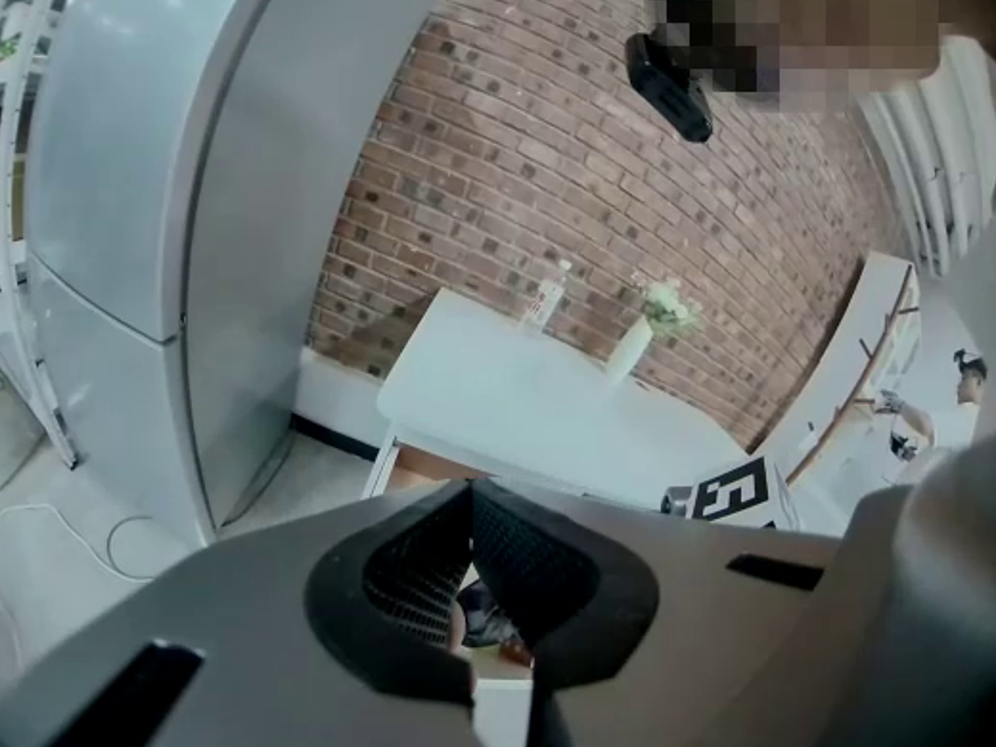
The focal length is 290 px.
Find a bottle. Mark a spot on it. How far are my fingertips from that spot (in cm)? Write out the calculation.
Where the fingertips would meet: pixel (484, 472), depth ≈ 11.0 cm
Bottle: pixel (552, 284), depth ≈ 71.8 cm
Ahead = object depth − fingertip depth = 71.8 − 11.0 = 60.8 cm
Right of the fingertips ≈ 21.7 cm
Down from the fingertips ≈ -19.5 cm
Total distance = √(ahead² + right² + down²) = √(60.8² + 21.7² + (-19.5)²) = 67.4 cm
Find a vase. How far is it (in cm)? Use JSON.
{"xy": [634, 341], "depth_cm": 74.0}
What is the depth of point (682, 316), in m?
0.65
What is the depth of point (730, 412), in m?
1.04
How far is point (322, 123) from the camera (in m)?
0.43
